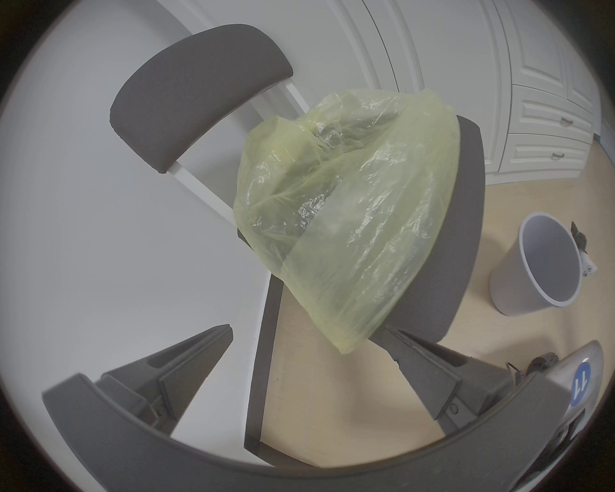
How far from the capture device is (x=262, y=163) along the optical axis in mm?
180

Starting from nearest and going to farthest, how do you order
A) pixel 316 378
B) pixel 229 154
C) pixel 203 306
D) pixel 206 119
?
1. pixel 206 119
2. pixel 203 306
3. pixel 316 378
4. pixel 229 154

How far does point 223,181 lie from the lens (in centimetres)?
53.5

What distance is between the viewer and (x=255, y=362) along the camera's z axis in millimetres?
519

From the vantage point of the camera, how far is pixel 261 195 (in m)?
0.18

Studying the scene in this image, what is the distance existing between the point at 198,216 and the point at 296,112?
42.0 cm

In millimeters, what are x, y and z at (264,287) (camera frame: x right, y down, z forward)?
(-172, 166, 652)

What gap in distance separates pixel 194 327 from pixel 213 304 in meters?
0.09

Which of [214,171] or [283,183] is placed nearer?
[283,183]

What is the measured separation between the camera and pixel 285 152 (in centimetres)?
19.1

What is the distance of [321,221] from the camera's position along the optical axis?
12.2 centimetres

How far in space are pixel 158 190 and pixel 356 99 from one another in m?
0.52

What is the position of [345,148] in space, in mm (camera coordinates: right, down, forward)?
(64, -165, 252)

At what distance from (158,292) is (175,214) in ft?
0.70

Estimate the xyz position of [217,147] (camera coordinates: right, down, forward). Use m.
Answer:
(-0.326, -0.358, 0.500)

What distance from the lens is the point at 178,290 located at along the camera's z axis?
367 mm

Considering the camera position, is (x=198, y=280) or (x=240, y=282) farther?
(x=240, y=282)

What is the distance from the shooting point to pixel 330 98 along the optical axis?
0.816 ft

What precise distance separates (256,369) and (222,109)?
0.77 m

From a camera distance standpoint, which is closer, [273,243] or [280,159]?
[273,243]

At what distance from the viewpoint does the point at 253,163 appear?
187 millimetres

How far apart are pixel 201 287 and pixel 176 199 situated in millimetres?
267

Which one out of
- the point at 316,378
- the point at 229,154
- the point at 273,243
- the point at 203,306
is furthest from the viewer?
the point at 229,154
